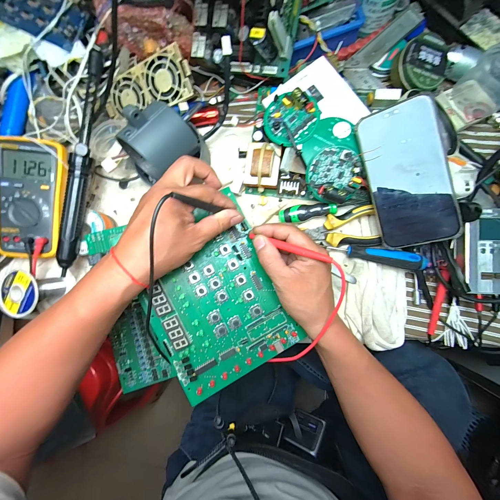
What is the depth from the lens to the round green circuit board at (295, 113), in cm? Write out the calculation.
Opposite edges: (309, 95), (271, 141)
Actual span across the line of sight ≈ 7.5 cm
Span in the image = sqrt((309 - 271)^2 + (141 - 95)^2) = 60 px
Focal length ≈ 250 px
Distance from the camera = focal length * actual span / span in the image = 250 * 7.5 / 60 = 31.2 cm
